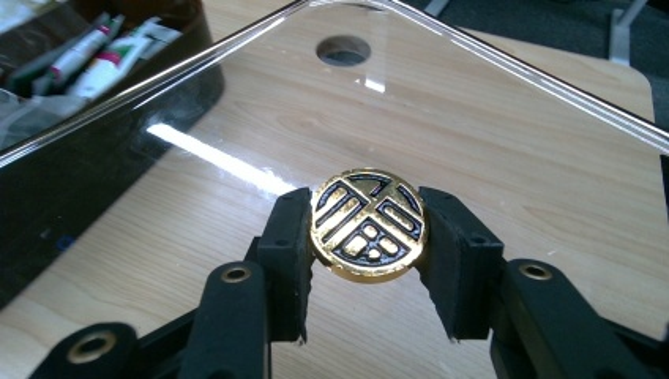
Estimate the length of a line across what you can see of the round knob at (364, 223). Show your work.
Actual size ≈ 2.9 cm
Edge pixels: (313, 223), (426, 223)
Apparent size = 426 - 313 = 113 px
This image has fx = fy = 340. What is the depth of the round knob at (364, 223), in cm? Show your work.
Depth = focal length * actual size / apparent size = 340 * 2.9 / 113 = 8.7 cm
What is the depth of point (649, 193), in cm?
22.2
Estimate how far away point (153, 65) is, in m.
0.204
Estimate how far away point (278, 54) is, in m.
0.308
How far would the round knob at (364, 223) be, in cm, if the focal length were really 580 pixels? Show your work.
Depth = focal length * actual size / apparent size = 580 * 2.9 / 113 = 14.9 cm
